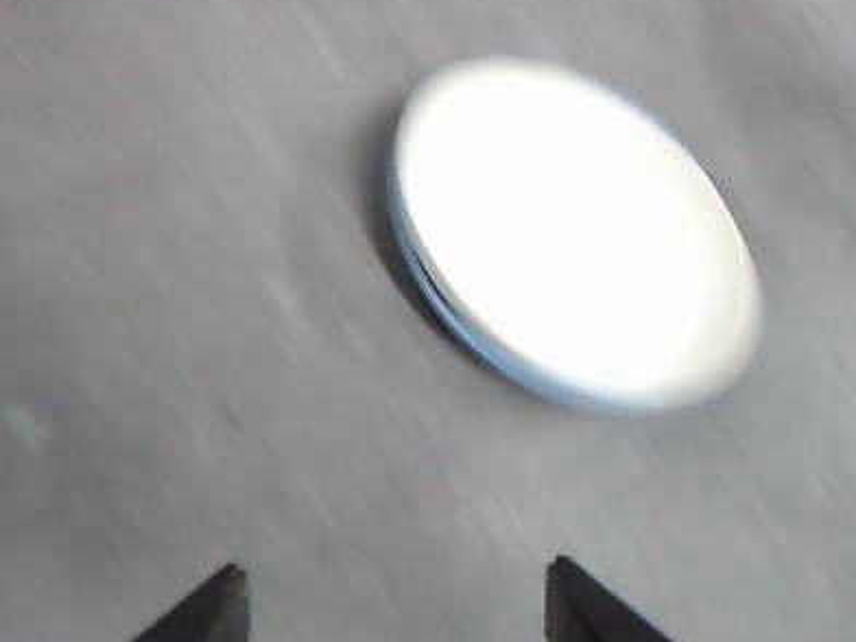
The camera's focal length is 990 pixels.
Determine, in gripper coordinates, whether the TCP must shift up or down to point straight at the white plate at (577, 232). down
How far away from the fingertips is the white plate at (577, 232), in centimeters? 43.0 cm
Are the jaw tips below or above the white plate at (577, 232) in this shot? below
